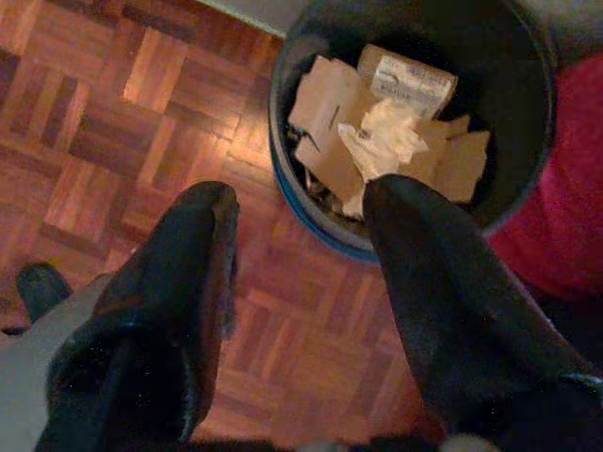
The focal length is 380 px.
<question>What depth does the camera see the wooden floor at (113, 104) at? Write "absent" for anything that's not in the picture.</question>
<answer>The depth is 25.6in.</answer>
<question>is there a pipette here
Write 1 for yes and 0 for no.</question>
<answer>0</answer>
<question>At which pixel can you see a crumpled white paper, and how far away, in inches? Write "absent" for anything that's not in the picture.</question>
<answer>(387, 137), 19.3in</answer>
